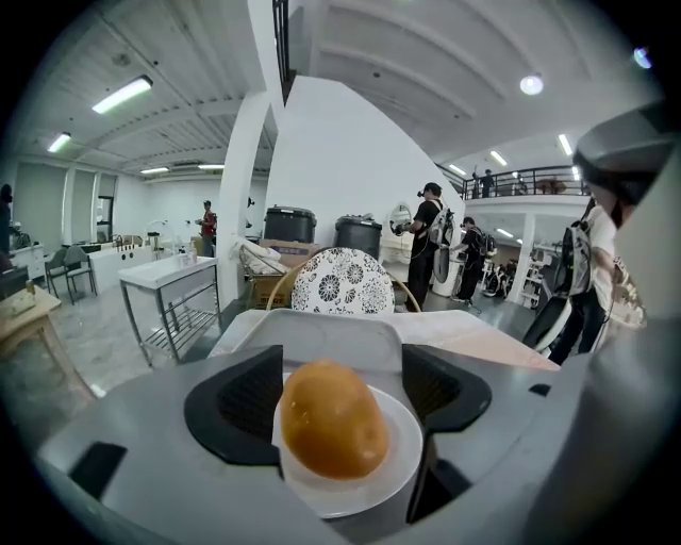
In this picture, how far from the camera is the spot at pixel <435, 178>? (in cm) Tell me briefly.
Its depth is about 257 cm.
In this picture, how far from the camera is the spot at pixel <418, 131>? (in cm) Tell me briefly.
Its depth is about 483 cm.
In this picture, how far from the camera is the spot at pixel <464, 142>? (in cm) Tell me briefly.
Its depth is about 419 cm.
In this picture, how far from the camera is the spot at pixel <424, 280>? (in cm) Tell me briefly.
Its depth is about 173 cm.
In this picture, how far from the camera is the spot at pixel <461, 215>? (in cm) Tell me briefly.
Its depth is about 292 cm.
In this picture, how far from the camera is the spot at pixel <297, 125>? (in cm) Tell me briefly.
Its depth is about 189 cm.
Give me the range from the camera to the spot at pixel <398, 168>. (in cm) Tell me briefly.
The camera is 237 cm from the spot at pixel <398, 168>.
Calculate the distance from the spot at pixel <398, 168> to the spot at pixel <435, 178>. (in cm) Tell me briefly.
Close to 86 cm.
